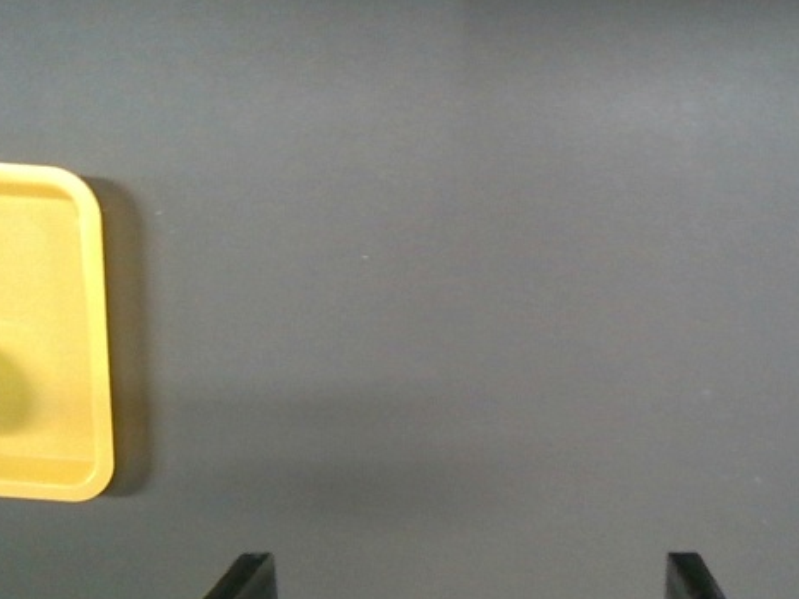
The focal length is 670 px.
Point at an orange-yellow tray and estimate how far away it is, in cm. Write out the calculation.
Pixel: (26, 263)
Edge pixels: (30, 167), (30, 496)
Size in the image = 496 − 167 = 329 px
True size ≈ 26.7 cm
Distance = focal length × true size ÷ size in the image = 670 × 26.7 ÷ 329 = 54.4 cm
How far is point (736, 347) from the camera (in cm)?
52.4
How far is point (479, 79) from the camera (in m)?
0.49
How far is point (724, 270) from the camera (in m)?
0.51
